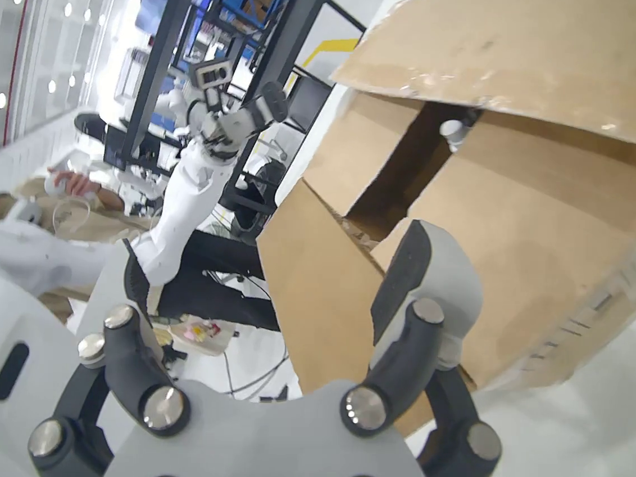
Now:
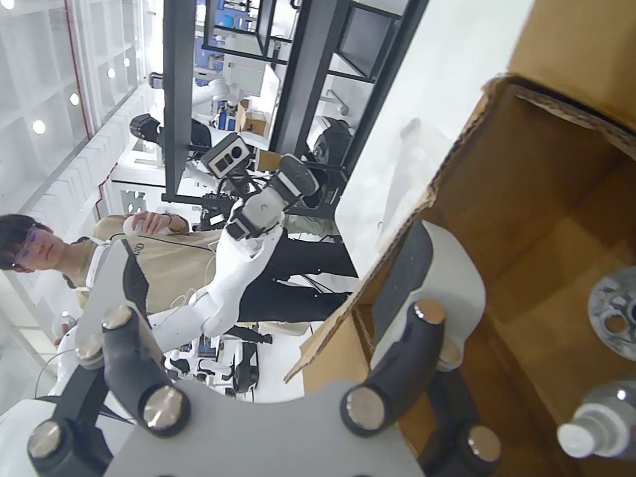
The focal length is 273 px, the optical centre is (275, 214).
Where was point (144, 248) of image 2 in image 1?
[72, 218]
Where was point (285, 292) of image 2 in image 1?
[214, 287]
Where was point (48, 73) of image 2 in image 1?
out of view
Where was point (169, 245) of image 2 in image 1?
[102, 220]
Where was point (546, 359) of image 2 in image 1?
hidden
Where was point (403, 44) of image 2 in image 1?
hidden
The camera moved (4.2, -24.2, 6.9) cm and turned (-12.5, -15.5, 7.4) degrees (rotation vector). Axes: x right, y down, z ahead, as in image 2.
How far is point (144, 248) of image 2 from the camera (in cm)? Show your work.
In image 1: (72, 218)
Lens distortion: small
With the camera's turn undone = (72, 218) rotated by (12.5, 15.5, -7.4) degrees = (166, 180)
Shift in y = 180 - 248 = -68 px
Pixels from centre = 180 - 214 = -34 px
Depth = (focal length × move down - pixels from centre × move ahead) / shift = (273 × (-24.2) - (-34) × 6.9) / (-68) = (-6606.6 - (-234.6)) / (-68) = -6372 / (-68) = 93.7 cm
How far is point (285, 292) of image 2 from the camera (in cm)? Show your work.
In image 1: (214, 287)
Lens distortion: small
With the camera's turn undone = (214, 287) rotated by (12.5, 15.5, -7.4) degrees = (295, 227)
Shift in y = 227 - 292 = -65 px
Pixels from centre = 227 - 214 = 13 px
Depth = (focal length × move down - pixels from centre × move ahead) / shift = (273 × (-24.2) - 13 × 6.9) / (-65) = (-6606.6 - 89.7) / (-65) = -6696.3 / (-65) = 103.0 cm
